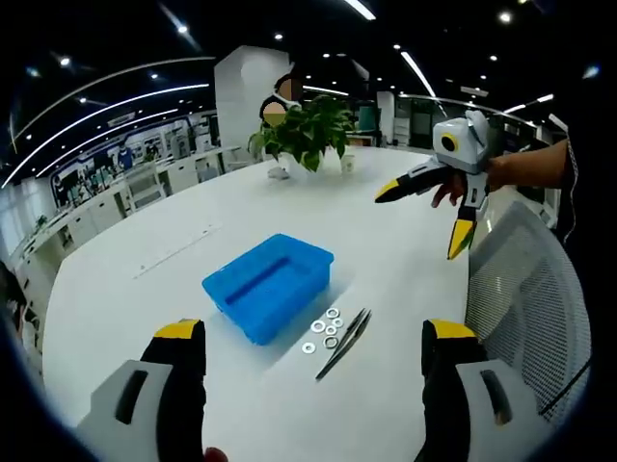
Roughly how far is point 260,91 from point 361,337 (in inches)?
156.12

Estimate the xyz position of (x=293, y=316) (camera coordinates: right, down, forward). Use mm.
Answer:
(-27, 115, 263)

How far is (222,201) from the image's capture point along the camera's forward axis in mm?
681

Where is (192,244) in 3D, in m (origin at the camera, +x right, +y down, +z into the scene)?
(-0.297, 0.031, 0.439)

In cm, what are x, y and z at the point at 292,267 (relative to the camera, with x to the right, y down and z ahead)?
(-3.6, 6.2, 35.6)

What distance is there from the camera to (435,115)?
14.822 ft

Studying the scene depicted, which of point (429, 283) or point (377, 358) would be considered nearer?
point (377, 358)

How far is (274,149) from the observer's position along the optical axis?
0.72 meters

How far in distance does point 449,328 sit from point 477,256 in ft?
1.21

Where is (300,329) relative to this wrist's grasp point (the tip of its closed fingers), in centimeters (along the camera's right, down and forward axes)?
(-2.0, 7.0, 13.1)

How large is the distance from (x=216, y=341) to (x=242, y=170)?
1.06m

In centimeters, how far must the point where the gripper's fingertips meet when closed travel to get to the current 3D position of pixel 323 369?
12.7

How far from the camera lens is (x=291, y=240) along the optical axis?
346 millimetres

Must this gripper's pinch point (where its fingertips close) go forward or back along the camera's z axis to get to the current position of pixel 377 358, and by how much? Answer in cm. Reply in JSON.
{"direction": "forward", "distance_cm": 8.4}

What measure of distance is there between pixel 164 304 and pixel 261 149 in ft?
1.95

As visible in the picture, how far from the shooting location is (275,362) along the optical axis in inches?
8.06

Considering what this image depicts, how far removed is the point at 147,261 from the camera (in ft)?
1.25

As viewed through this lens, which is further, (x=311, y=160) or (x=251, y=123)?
(x=251, y=123)

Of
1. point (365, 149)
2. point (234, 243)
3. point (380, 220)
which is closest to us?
point (234, 243)

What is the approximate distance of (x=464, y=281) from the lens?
28.2 cm

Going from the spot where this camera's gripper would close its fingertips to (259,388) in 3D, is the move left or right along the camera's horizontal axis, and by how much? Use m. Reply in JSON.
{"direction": "left", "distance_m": 0.063}

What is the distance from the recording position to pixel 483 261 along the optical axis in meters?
0.30

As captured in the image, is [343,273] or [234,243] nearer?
[343,273]

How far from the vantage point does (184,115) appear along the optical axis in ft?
12.35

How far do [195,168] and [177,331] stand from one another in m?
2.74

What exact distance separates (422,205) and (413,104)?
613.3cm

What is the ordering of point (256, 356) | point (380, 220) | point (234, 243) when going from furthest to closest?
1. point (380, 220)
2. point (234, 243)
3. point (256, 356)
